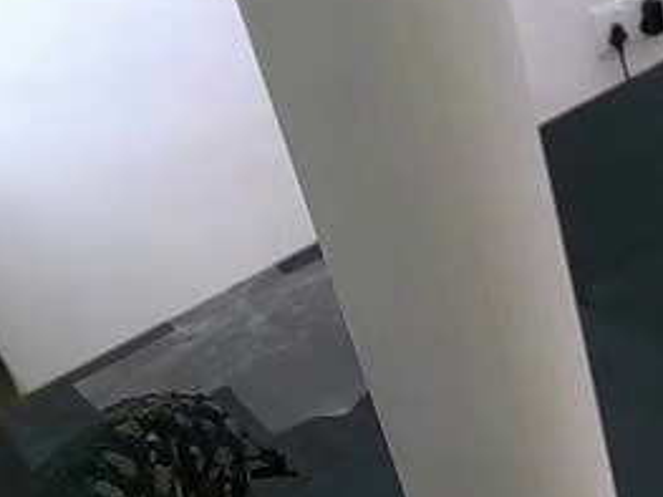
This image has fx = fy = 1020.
Please tell me the depth of the surface at x=394, y=162 as seen from the camera. (in cm) 15.2 centimetres
From the camera's viewpoint, is the surface at x=278, y=271 closer in than the surface at x=427, y=122? (Y/N) N
Report the depth value at the surface at x=455, y=404. (in cm) 16.4 centimetres
Based on this photo, what's the distance between the surface at x=278, y=271 and the surface at x=376, y=84 (cm)? 30.7 centimetres
camera to the surface at x=412, y=218 distance pls
(in cm) 15.4 centimetres
Tell me the distance from the camera to the surface at x=555, y=278. (in cm) 16.5 centimetres
